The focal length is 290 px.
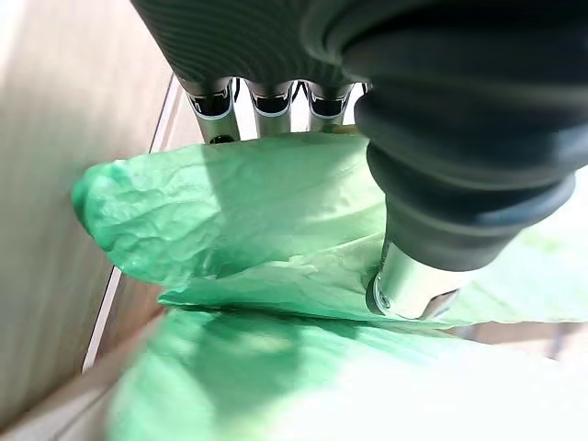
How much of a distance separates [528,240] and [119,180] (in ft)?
0.50

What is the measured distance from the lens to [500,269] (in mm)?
112

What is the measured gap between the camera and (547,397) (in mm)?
165

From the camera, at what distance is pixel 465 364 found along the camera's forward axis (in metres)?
0.14

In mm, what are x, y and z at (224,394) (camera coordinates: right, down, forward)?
(-26, 54, 100)

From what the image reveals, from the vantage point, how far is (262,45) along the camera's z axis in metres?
0.07

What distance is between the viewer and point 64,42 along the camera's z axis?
0.10m

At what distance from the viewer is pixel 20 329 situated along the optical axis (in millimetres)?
87

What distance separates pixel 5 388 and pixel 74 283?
0.04 meters

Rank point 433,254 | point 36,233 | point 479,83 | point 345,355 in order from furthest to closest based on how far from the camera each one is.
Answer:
point 345,355 → point 36,233 → point 433,254 → point 479,83

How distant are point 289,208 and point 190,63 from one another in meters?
0.06

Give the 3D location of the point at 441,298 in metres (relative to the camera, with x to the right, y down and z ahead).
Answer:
(0.038, 0.016, 0.077)

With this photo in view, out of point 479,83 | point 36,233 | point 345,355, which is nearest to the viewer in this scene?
point 479,83

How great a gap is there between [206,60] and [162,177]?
5.1 centimetres

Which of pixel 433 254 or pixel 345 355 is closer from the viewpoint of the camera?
pixel 433 254

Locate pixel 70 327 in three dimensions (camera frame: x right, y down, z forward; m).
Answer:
(-0.082, 0.032, 0.104)

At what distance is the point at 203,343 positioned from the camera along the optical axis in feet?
0.39

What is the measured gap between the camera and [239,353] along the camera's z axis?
4.52 inches

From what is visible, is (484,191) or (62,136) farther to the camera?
(62,136)

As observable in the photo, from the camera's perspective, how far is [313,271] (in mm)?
113

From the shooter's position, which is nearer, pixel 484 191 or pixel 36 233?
pixel 484 191

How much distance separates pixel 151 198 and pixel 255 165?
43 millimetres
